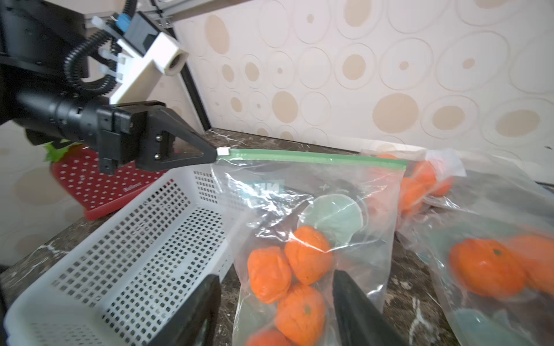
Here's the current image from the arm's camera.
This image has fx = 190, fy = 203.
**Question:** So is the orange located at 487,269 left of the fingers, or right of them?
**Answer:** right

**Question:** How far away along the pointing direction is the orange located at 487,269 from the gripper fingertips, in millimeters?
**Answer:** about 111 millimeters

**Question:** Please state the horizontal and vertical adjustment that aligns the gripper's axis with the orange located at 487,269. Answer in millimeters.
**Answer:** 273 millimeters right and 130 millimeters down

